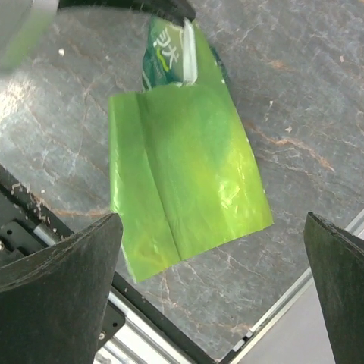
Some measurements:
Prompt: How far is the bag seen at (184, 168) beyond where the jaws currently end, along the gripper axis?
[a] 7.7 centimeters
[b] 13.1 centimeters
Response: a

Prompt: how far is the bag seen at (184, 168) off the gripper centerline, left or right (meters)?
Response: 0.020 meters to the left

